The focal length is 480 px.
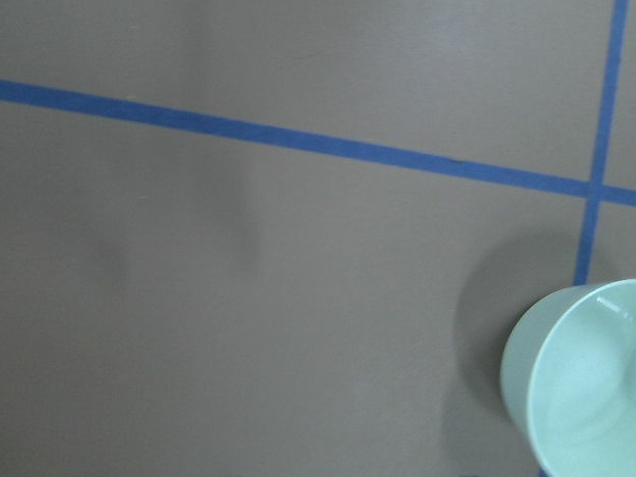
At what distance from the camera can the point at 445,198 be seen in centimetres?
27.6

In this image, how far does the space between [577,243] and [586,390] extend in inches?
3.58

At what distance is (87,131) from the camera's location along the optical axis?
239 millimetres

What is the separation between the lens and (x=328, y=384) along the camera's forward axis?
26.9 centimetres

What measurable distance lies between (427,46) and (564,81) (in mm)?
89

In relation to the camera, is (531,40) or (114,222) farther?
(531,40)

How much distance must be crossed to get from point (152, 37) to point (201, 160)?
0.07m

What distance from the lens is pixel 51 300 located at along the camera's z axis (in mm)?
241

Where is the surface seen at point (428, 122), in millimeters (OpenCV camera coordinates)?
(63, -66, 271)

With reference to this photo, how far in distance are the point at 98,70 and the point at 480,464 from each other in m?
0.31

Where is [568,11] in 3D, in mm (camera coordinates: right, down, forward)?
(149, -135, 283)

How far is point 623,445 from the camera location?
28.0 cm

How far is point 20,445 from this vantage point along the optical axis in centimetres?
24.2

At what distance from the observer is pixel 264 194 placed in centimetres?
25.7

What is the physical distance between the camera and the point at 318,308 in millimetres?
266

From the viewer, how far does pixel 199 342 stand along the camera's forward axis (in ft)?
0.84

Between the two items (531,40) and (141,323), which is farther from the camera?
(531,40)

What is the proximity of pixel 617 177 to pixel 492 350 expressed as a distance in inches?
5.21

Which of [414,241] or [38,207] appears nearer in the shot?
[38,207]

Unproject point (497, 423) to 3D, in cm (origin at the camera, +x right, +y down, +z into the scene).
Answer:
(10.9, 11.2, 28.9)

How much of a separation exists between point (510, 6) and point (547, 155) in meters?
0.09
